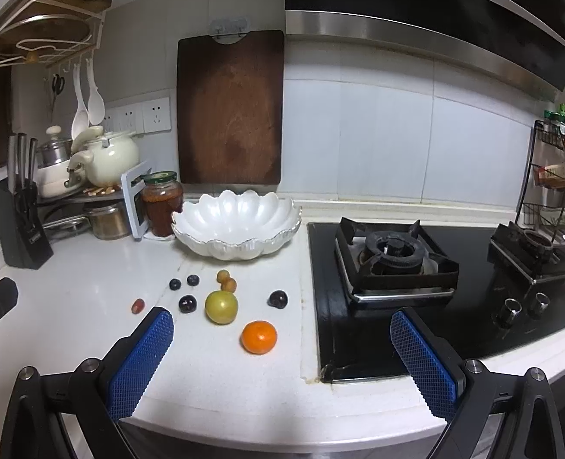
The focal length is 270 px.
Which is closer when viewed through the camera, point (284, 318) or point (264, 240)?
point (284, 318)

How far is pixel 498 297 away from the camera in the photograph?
0.379 m

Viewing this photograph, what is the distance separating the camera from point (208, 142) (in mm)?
624

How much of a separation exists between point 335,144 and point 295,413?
0.591m

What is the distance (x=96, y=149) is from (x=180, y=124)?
22.6 cm

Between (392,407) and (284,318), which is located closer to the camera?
(392,407)

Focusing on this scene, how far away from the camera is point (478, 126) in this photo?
0.579 meters

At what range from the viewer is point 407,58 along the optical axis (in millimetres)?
522

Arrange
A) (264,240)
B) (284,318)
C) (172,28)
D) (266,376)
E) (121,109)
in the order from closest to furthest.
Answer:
(266,376)
(284,318)
(264,240)
(172,28)
(121,109)

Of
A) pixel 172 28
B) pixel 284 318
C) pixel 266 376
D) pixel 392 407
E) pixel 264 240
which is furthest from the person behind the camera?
pixel 172 28

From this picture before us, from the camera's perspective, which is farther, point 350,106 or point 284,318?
point 350,106

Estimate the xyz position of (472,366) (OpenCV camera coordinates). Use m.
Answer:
(0.061, 0.044, 0.061)

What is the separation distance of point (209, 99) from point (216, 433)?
2.136 feet

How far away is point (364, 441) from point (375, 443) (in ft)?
0.056

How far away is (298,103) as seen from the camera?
60.2 centimetres

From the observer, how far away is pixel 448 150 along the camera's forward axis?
62.4cm

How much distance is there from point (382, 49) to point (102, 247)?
0.856m

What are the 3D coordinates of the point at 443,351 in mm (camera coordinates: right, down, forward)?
(54, 41, 71)

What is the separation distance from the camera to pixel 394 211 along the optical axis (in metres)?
0.699

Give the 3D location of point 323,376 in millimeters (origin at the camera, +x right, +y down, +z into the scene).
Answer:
(49, 173, 277)

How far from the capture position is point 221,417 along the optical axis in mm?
232

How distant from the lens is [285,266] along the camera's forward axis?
1.667ft

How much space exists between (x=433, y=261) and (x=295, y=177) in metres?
0.406
